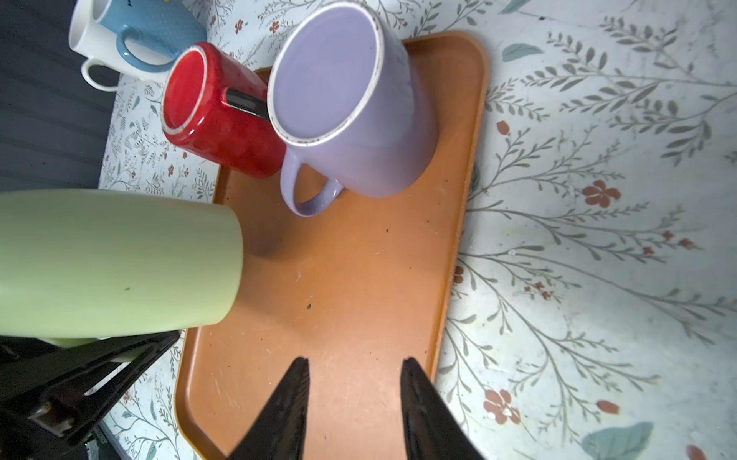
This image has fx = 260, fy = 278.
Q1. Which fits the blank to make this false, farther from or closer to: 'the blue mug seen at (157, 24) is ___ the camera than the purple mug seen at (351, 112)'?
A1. closer to

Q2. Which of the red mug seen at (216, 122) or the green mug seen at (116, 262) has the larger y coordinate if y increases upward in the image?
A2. the red mug

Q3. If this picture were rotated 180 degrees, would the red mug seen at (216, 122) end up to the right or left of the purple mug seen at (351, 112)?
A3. right

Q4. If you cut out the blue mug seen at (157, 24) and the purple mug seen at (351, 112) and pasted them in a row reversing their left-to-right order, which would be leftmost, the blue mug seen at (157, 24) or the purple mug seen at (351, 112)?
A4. the purple mug

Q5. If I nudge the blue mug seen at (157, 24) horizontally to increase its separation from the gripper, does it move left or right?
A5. left

